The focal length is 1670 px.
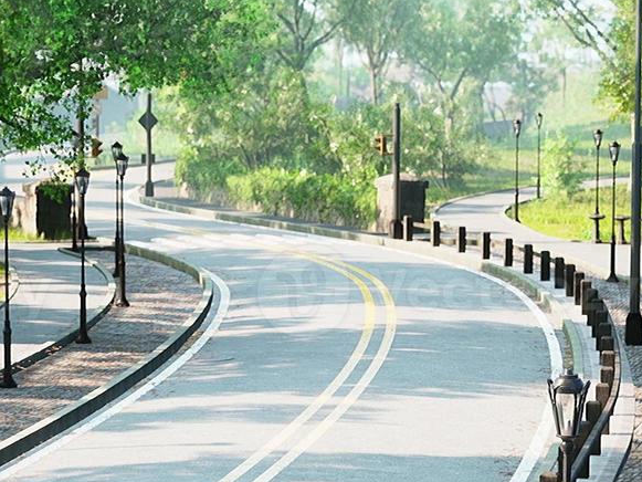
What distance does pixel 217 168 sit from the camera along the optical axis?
78.5 meters

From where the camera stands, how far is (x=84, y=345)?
3004 cm

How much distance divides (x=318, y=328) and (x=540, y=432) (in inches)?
392

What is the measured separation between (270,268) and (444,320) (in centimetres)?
1134

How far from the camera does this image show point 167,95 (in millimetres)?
77620

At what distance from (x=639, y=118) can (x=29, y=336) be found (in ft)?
38.6

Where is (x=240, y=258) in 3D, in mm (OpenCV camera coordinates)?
(-2268, 484, 46731)

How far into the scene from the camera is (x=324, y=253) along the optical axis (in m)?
48.1

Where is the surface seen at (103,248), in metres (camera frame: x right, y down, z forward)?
(-6.49, 0.21, 49.54)

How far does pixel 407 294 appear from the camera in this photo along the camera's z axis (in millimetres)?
37383

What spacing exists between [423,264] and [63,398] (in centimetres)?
2108

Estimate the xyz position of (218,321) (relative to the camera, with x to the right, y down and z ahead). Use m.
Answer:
(-2.09, 1.63, 33.84)

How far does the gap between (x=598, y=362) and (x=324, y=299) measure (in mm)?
10494

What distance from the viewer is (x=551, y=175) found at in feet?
261

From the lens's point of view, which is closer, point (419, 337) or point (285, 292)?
point (419, 337)

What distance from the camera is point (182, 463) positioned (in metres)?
20.7

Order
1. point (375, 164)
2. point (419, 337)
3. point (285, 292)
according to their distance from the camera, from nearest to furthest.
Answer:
point (419, 337) < point (285, 292) < point (375, 164)

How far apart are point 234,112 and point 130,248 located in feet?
100

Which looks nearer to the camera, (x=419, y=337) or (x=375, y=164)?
(x=419, y=337)

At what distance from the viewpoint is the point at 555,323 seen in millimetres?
32450

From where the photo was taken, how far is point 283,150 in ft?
262

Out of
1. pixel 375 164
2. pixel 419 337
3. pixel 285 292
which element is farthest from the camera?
pixel 375 164
